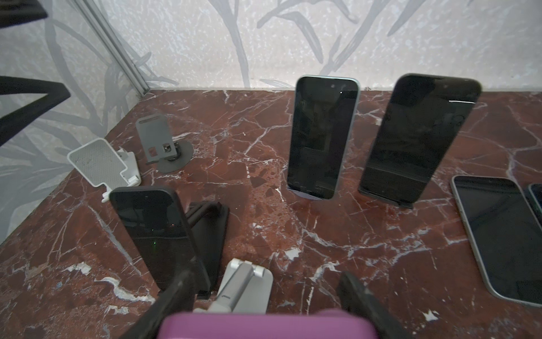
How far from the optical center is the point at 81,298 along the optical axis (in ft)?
0.925

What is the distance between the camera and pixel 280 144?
15.31 inches

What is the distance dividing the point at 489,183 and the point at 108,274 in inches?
22.60

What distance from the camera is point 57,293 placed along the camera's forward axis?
29.3cm

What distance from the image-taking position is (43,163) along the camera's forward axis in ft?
1.545

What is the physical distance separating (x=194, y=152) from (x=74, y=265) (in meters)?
0.267

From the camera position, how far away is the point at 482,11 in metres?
0.329

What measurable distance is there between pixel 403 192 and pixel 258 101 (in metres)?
0.360

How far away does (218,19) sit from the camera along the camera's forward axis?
0.454 m

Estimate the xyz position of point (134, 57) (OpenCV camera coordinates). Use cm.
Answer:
(-40.5, -33.3, 60.0)

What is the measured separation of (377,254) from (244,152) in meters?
0.275

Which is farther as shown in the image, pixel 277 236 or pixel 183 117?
pixel 183 117

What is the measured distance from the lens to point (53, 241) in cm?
35.2

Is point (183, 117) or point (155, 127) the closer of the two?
point (155, 127)

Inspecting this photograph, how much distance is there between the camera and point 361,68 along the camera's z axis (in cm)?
44.6

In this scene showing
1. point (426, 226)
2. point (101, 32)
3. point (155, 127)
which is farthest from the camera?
point (101, 32)

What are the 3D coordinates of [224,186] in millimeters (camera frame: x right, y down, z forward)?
(-72, 26, 354)
